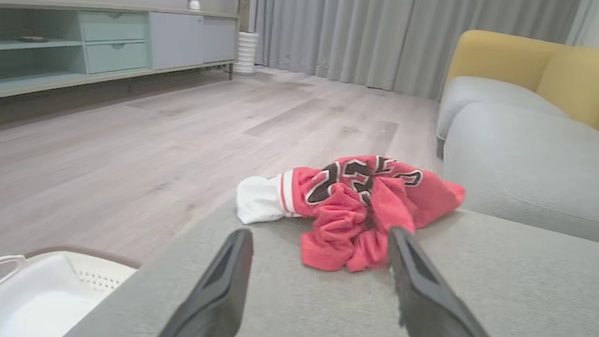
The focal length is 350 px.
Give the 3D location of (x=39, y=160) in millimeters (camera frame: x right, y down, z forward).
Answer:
(-942, -29, 1291)

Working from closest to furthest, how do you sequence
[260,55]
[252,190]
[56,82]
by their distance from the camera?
[252,190]
[56,82]
[260,55]

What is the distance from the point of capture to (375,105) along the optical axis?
2.950m

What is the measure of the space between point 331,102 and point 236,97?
0.728m

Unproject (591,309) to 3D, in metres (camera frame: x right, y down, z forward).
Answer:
(0.262, 0.125, 0.279)

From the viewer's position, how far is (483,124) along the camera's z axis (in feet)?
3.750

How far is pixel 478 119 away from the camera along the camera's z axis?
1233 mm

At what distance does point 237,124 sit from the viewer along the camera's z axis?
194.4 cm

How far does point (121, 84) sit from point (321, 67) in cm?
213.5

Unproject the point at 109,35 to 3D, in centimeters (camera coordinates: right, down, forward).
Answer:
(-97.3, -67.9, 189.4)

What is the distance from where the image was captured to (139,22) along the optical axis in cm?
205.4

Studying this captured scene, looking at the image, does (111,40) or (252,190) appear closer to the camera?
(252,190)

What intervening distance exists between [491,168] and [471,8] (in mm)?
3162

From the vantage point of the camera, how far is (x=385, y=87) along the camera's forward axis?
3772 millimetres

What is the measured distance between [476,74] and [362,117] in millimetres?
1003

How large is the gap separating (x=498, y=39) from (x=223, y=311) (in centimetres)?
305.0

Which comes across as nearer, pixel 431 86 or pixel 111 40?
pixel 111 40

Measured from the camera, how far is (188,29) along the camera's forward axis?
7.925 feet

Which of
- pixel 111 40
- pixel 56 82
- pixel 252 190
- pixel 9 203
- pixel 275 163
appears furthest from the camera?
pixel 111 40

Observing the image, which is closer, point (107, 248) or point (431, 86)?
point (107, 248)

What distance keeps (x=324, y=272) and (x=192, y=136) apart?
151.8cm

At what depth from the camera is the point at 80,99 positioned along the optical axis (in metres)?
2.038

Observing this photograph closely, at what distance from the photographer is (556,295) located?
296mm
